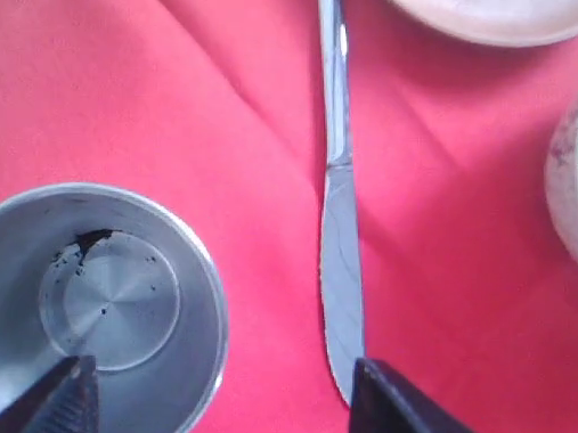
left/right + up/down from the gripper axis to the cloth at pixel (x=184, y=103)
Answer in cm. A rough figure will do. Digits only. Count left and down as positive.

[2, -5]

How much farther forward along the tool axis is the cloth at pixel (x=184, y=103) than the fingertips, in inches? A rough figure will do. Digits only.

5

